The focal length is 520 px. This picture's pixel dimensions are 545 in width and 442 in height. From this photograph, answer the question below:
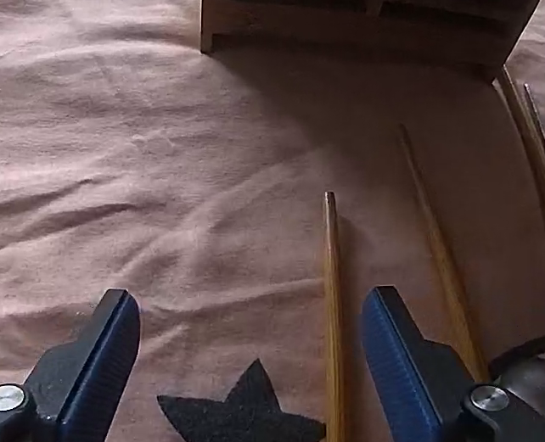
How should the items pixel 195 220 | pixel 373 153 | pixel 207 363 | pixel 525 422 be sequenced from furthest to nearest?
pixel 373 153 → pixel 195 220 → pixel 207 363 → pixel 525 422

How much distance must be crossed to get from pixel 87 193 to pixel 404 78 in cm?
14.0

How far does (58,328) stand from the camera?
13.4cm

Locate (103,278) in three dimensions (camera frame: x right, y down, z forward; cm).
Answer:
(-4.8, 1.7, 14.5)

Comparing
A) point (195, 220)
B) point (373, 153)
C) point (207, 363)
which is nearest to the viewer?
point (207, 363)

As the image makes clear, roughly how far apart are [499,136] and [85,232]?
0.553 ft

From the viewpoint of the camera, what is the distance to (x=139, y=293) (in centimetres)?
14.5

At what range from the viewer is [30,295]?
0.137m

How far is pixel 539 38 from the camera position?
0.258 meters

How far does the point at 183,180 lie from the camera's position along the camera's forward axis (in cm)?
17.0

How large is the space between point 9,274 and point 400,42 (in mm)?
175

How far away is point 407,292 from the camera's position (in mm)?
162

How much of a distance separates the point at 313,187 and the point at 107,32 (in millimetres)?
108

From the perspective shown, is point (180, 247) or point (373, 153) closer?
point (180, 247)

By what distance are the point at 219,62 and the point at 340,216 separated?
0.082 meters

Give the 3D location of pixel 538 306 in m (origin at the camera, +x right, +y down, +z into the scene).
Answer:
(0.094, 0.032, 0.168)

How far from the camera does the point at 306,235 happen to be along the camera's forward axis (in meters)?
0.167

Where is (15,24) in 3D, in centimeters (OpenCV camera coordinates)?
(-11.0, -8.3, 19.4)

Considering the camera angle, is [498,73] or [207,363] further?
[498,73]

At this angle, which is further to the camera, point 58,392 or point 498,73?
point 498,73

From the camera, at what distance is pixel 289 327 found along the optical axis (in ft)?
0.489

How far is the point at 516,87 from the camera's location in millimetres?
227

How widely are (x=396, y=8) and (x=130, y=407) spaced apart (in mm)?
174
